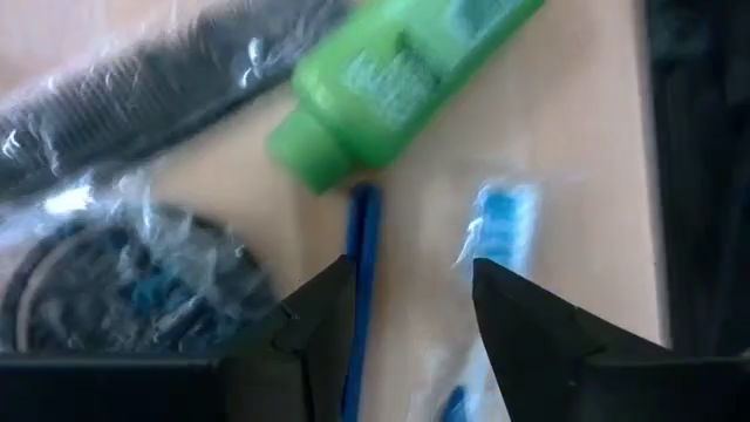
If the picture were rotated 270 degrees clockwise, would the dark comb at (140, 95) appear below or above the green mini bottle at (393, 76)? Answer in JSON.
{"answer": "below"}
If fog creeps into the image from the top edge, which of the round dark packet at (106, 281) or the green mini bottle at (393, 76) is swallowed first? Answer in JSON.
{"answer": "the green mini bottle"}
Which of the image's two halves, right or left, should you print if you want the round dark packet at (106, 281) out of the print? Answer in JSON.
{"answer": "right"}
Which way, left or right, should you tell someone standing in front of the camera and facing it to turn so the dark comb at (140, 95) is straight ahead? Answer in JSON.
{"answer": "right"}
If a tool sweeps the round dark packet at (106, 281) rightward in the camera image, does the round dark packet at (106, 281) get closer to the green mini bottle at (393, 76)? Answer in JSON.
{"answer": "yes"}
